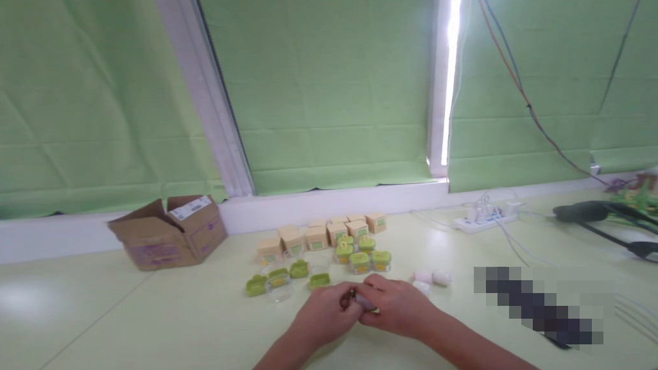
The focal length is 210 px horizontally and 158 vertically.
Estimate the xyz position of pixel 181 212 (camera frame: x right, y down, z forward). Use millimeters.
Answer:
(-381, 96, 616)

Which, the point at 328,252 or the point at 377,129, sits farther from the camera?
the point at 377,129

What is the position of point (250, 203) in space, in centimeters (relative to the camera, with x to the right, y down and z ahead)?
(-27.6, 9.0, 80.3)

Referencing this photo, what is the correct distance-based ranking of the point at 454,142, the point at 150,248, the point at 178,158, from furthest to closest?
the point at 178,158
the point at 454,142
the point at 150,248

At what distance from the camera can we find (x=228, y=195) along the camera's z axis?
0.818 m

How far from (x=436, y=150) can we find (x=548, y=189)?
19.44 inches

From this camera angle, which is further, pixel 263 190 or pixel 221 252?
pixel 263 190

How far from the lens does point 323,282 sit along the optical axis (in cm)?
45.1

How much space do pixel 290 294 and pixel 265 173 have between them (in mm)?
564

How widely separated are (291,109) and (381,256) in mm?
697

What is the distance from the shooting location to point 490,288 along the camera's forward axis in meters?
0.380

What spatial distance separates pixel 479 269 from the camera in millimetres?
391

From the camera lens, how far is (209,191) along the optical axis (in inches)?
33.10

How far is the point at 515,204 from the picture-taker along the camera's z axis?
596 millimetres

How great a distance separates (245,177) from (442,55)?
35.05 inches

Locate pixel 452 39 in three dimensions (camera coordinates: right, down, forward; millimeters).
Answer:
(412, -643, 641)

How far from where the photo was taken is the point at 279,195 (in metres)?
0.812

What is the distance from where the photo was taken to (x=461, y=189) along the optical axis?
762mm

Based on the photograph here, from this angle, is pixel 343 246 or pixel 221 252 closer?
pixel 343 246

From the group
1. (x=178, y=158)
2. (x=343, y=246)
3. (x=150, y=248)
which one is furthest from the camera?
(x=178, y=158)

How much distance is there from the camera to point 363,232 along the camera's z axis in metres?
0.592

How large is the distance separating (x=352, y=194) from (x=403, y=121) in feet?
1.396

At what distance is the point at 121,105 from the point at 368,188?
2.911 feet
